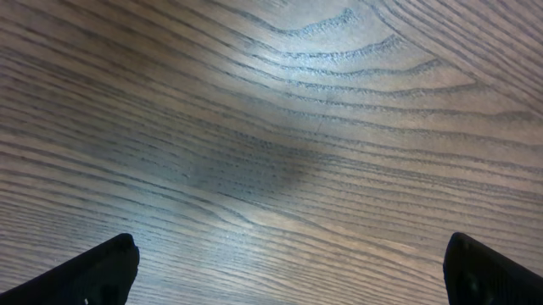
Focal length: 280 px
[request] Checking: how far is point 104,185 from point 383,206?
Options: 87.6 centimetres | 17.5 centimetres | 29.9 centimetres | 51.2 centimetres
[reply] 17.5 centimetres
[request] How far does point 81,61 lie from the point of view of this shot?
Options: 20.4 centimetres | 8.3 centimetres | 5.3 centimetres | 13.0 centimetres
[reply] 13.0 centimetres
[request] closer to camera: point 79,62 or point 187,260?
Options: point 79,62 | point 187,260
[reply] point 79,62
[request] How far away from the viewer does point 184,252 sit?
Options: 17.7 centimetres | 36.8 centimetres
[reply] 17.7 centimetres
